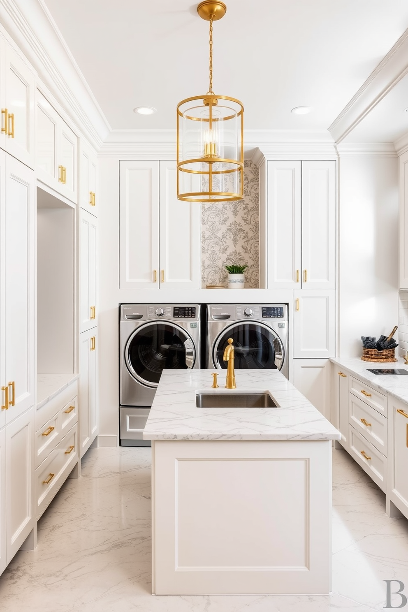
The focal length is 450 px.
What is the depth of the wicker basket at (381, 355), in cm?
344.5
